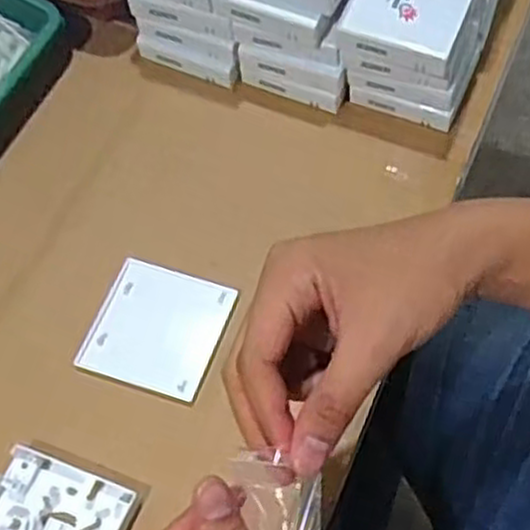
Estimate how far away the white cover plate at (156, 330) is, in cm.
53.2
